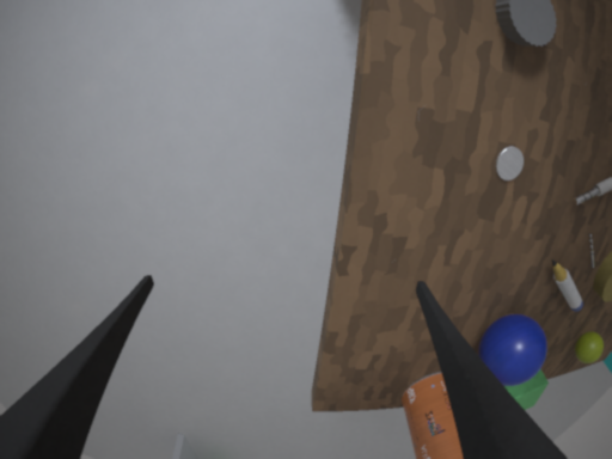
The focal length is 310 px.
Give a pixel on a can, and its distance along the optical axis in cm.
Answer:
(430, 418), 24.2 cm

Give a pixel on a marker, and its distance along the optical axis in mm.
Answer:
(567,287), 218 mm

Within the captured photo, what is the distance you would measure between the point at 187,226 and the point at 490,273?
1152mm

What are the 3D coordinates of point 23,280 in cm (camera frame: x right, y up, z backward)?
(-171.7, -30.9, -133.2)

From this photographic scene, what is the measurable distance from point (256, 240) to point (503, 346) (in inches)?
42.54

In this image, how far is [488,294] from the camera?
0.768ft

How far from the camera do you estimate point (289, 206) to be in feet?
3.800

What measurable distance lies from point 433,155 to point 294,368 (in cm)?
168.1

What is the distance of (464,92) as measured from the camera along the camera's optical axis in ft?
0.515

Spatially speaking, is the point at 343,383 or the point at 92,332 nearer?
the point at 92,332

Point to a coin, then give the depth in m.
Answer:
(509, 163), 0.176 m

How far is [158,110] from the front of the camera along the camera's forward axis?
96.4 centimetres

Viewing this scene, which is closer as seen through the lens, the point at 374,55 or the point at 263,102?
the point at 374,55

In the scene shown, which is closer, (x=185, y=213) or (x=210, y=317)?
(x=185, y=213)

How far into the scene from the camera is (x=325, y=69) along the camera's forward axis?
0.925 meters

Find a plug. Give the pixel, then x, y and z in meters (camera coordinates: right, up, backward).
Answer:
(595,191), at (0.241, 0.031, -0.179)

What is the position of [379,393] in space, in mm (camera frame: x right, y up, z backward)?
(79, -177, -298)

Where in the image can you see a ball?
[513,349]

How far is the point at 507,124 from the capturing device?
0.165 metres

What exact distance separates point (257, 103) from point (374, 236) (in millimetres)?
903

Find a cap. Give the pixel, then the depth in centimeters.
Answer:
(526, 20), 11.9 centimeters

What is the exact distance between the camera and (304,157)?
3.507 feet

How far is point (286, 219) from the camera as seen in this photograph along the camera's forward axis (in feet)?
3.885
